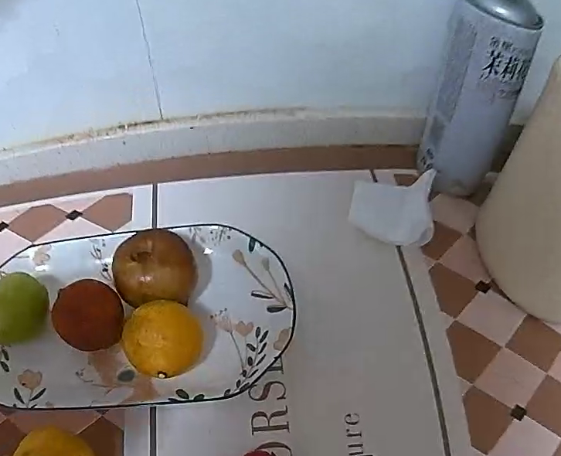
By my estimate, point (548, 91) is 32.1 cm from the camera.
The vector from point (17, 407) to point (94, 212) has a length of 21.7 cm.
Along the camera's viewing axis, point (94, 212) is 45.2 cm out.
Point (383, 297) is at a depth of 40.6 cm.
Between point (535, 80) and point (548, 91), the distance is 16.9 cm.
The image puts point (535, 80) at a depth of 46.1 cm.
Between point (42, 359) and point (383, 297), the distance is 29.3 cm.
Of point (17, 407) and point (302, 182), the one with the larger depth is point (302, 182).
